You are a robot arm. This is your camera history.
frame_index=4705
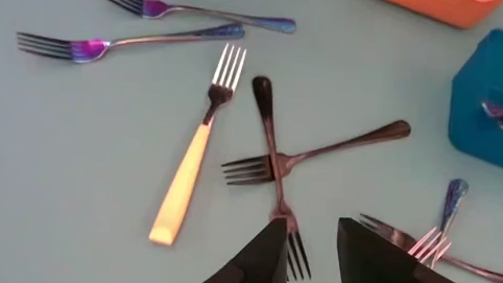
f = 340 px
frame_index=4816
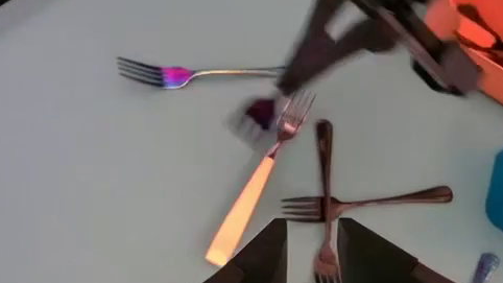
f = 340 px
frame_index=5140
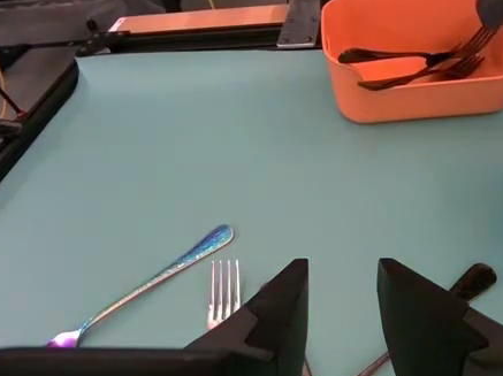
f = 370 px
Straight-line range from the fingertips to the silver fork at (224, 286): 0.199 metres.
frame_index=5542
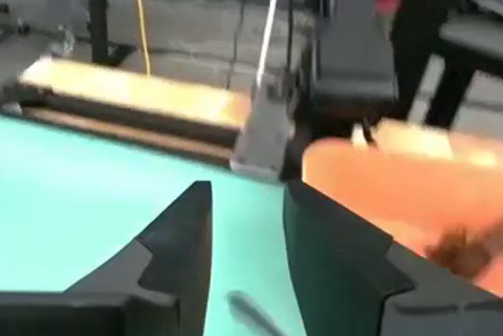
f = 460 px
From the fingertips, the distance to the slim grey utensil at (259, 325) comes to 0.269 metres.
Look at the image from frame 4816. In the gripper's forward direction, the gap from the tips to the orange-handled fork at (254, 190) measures 0.186 metres.
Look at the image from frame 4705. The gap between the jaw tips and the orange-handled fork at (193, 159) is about 0.203 metres.
